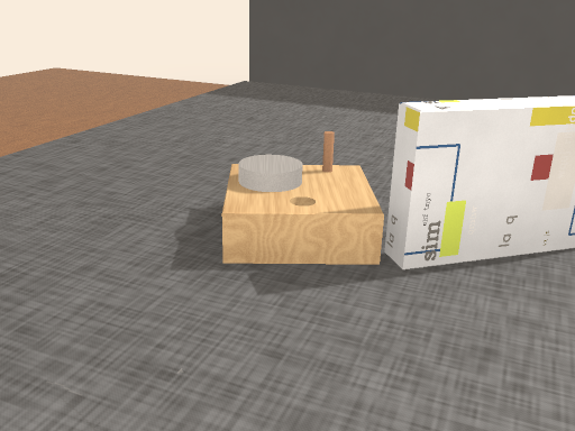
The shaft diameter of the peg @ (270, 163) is 0.037 metres.
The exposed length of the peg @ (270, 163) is 0.011 metres.
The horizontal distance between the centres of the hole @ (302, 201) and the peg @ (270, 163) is 0.036 metres.
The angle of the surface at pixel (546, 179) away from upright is 0°.
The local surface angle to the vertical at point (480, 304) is 90°.
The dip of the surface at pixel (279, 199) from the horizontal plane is 0°.
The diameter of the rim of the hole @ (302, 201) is 0.014 metres.
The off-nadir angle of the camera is 68°.
